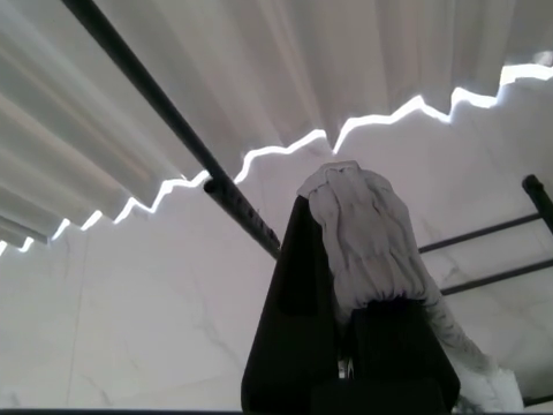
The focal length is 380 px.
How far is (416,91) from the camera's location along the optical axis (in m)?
1.34

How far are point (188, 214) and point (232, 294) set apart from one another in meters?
0.40

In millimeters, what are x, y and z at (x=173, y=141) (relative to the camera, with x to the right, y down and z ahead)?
(-364, -236, 1346)

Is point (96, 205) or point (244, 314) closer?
point (244, 314)

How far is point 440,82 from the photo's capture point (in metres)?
1.23

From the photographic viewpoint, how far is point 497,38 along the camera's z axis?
43.74 inches

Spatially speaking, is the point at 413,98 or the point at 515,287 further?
the point at 413,98

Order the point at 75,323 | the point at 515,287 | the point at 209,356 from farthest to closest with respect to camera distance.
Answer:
the point at 75,323
the point at 209,356
the point at 515,287

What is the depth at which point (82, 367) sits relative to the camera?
1.35 meters

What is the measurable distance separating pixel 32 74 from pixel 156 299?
2.665 feet

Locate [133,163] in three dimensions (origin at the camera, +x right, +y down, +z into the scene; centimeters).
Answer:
(-54.9, -17.1, 146.2)

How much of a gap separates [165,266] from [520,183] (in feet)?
4.15

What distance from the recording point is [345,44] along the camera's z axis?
1138 millimetres

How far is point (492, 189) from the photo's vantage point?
1162mm

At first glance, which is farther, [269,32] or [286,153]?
[286,153]

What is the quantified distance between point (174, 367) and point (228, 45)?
1026 mm

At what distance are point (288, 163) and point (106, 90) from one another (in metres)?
0.67

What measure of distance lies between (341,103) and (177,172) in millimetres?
700

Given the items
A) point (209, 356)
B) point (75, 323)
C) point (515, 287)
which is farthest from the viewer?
point (75, 323)

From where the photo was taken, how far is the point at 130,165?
1.46 metres

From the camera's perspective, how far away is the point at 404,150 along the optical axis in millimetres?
1328

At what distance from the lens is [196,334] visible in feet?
4.16

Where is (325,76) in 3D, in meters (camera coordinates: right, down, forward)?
(0.162, -0.428, 1.214)
